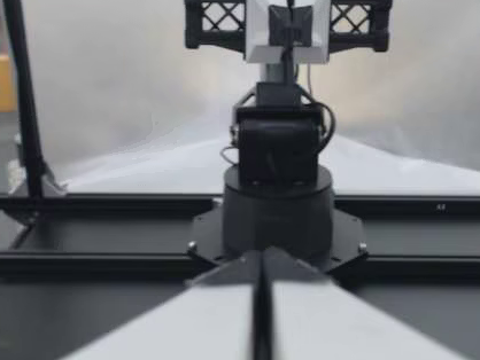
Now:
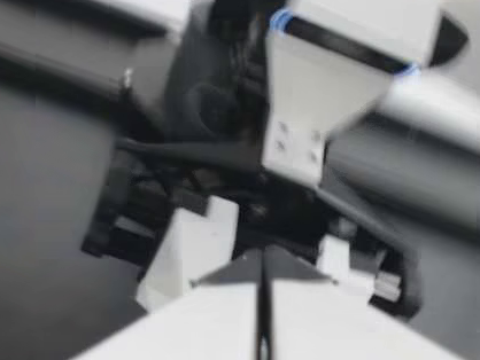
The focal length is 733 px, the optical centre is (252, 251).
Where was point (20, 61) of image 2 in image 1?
[108, 260]
